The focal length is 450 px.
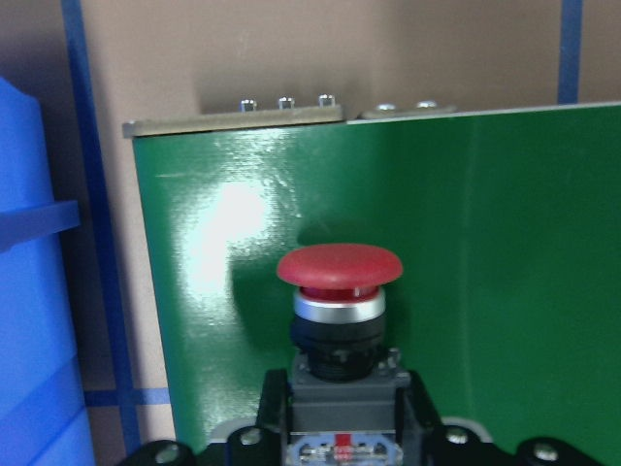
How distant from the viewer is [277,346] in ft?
0.584

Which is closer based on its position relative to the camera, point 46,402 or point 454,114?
point 454,114

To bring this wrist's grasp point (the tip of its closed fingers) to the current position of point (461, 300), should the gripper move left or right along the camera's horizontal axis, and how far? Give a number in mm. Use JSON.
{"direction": "right", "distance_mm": 45}

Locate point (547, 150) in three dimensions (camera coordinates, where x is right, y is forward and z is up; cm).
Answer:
(8.5, 16.3, 3.0)

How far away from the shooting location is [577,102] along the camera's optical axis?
0.221 metres

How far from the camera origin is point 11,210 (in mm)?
194

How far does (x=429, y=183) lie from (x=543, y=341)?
0.256ft

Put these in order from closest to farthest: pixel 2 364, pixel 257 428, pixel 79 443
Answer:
1. pixel 257 428
2. pixel 2 364
3. pixel 79 443

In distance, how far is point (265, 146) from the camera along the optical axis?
16.3 centimetres

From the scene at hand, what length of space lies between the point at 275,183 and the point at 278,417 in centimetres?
8.1

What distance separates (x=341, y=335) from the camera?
0.439 ft

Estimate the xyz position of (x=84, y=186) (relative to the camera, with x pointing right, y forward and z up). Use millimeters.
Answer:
(-120, 237, 25)

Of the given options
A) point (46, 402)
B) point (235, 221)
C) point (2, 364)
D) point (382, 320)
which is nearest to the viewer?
point (382, 320)

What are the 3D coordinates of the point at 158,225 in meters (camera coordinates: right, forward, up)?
(-0.058, 0.170, 0.003)

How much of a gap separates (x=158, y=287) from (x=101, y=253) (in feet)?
0.288

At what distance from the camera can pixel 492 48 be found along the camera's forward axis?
8.59 inches

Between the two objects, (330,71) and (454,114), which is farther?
(330,71)

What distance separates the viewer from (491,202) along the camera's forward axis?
6.56 inches

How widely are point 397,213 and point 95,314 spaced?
0.181m

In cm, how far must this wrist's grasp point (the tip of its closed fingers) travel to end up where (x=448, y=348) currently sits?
4.6

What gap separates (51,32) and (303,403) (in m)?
0.215

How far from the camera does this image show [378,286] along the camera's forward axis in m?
0.143

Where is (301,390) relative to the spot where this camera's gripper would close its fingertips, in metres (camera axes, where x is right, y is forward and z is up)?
(-0.016, -0.025, 0.011)

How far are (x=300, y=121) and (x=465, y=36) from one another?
0.367 ft

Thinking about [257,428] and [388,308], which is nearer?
[257,428]

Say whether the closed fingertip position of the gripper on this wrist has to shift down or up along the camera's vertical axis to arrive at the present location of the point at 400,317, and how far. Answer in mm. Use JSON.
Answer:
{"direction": "up", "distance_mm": 25}

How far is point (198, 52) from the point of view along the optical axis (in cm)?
22.2
